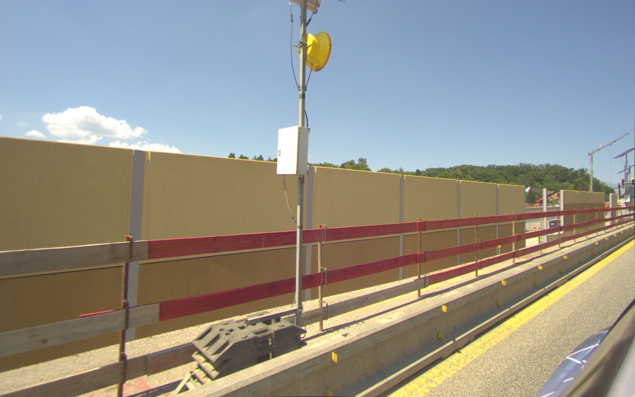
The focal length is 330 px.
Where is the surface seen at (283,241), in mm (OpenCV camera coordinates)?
(-878, 1334, 9835)

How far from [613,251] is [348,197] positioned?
7681mm

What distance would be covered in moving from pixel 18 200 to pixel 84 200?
3.30 feet

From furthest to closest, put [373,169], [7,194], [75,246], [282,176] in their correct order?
[373,169]
[282,176]
[75,246]
[7,194]

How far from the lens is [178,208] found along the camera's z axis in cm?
791

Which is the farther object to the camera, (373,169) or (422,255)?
(422,255)

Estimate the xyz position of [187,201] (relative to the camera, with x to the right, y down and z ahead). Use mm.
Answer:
(-3091, 153, 8053)

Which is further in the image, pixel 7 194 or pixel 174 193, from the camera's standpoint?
pixel 174 193

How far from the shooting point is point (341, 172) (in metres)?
11.5

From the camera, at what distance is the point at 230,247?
8.72m

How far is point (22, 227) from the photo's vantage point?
20.0ft

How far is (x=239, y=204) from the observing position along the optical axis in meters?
8.94

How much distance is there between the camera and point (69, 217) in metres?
6.52

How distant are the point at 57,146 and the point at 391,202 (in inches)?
423

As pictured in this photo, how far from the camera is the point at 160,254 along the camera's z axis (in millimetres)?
7618

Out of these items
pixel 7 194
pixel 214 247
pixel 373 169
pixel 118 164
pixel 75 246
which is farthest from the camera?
pixel 373 169

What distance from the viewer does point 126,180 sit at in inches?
284

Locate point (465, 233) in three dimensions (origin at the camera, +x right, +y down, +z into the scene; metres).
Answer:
(7.95, 1.95, 17.15)

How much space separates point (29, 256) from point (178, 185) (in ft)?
9.93

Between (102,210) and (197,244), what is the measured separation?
86.6 inches

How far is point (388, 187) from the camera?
1311 cm

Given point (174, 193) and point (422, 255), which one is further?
point (422, 255)

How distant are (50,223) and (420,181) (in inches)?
509
